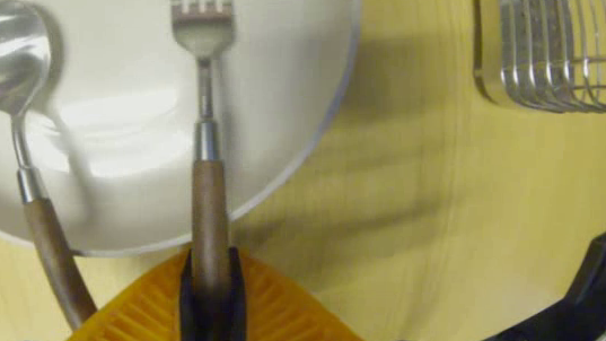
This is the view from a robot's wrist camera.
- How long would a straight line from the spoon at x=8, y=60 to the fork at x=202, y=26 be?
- I get 0.090 m.
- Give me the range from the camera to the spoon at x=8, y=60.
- Its depth is about 0.116 m.
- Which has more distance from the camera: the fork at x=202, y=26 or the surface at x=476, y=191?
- Farther: the surface at x=476, y=191
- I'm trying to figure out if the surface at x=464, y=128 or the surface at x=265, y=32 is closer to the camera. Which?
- Closer: the surface at x=265, y=32
